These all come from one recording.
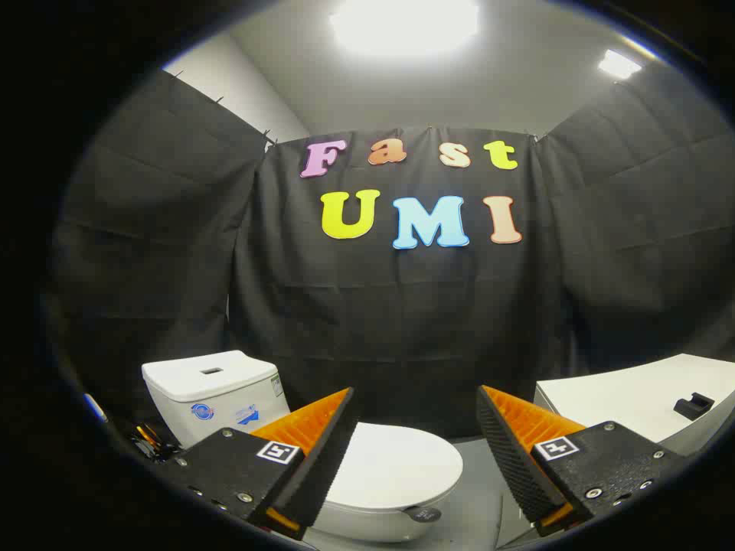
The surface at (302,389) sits 102.9 centimetres from the camera.
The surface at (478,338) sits 97.9 centimetres from the camera.
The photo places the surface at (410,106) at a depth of 214.3 centimetres.
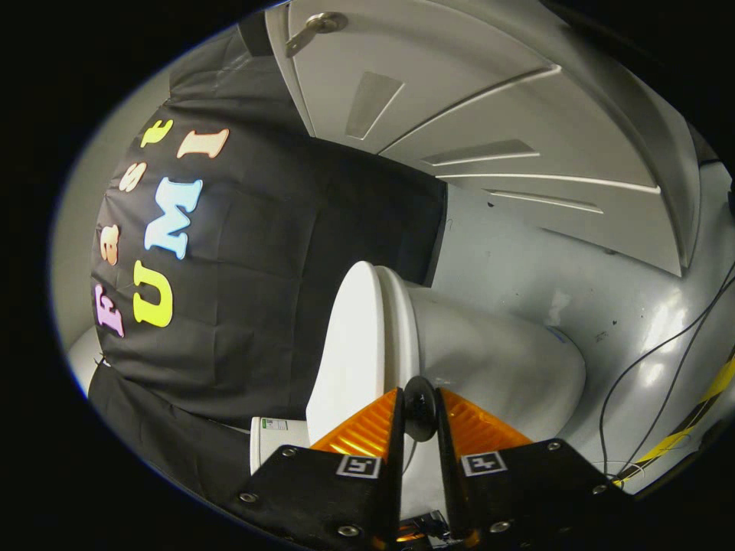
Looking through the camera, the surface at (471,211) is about 83.3 centimetres away.
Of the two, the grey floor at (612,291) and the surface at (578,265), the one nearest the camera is the grey floor at (612,291).
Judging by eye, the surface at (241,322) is 91.2 centimetres from the camera.
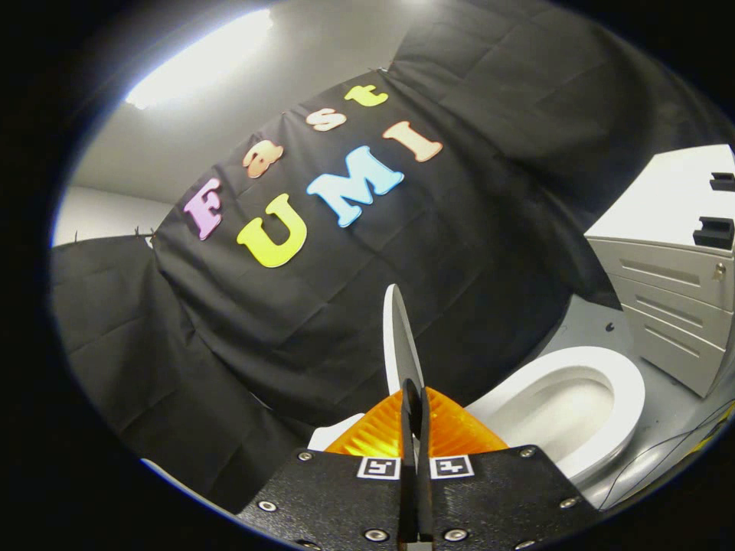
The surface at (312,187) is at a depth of 105.9 centimetres.
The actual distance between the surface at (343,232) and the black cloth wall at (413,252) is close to 30.7 centimetres.
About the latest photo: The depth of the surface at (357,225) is 102.6 centimetres.
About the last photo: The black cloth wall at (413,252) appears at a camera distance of 98.6 centimetres.
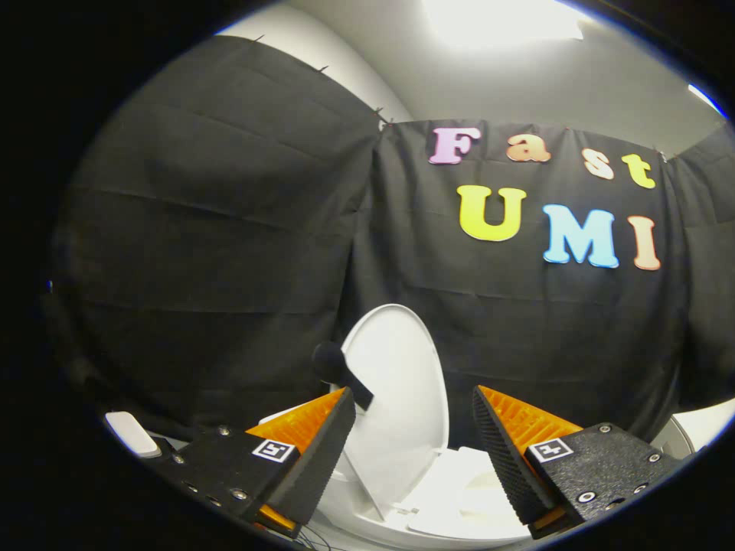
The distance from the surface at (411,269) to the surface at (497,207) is 51.8 centimetres.
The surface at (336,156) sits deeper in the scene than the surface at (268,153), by 28.0 centimetres.
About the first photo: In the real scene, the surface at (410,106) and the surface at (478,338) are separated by 271.8 centimetres, point to point.
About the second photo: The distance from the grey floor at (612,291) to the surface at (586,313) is 8.5 centimetres.
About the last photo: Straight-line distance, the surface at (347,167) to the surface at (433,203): 49.0 centimetres.
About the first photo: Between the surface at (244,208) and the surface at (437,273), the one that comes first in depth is the surface at (437,273).
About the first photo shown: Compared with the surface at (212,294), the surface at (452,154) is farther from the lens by 19.7 centimetres.
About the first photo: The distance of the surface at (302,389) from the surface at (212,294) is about 66.8 centimetres.
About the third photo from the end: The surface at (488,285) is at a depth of 68.4 centimetres.
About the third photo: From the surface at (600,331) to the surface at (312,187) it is 146.4 centimetres.
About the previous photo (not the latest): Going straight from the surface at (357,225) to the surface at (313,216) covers 20.4 centimetres.
